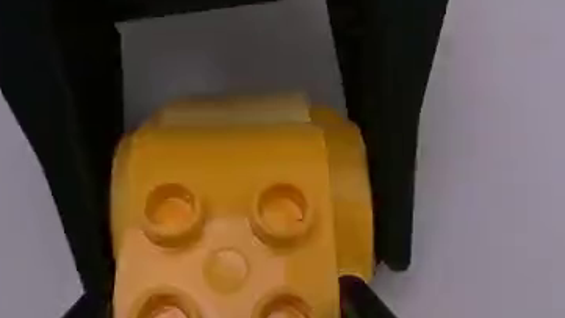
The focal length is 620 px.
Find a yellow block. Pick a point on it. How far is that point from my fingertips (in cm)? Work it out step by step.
Where the fingertips would meet: at (233, 315), depth: about 9.5 cm
Yellow block: at (243, 212), depth: about 9.1 cm
Forward = object depth - fingertip depth = 9.1 - 9.5 = -0.4 cm
Right of the fingertips: about 0.1 cm
Down from the fingertips: about -1.7 cm
Distance = sqrt(forward^2 + right^2 + down^2) = sqrt((-0.4)^2 + 0.1^2 + (-1.7)^2) = 1.7 cm
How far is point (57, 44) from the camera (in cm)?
11.4
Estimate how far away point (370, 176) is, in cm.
12.4
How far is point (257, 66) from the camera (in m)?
0.18
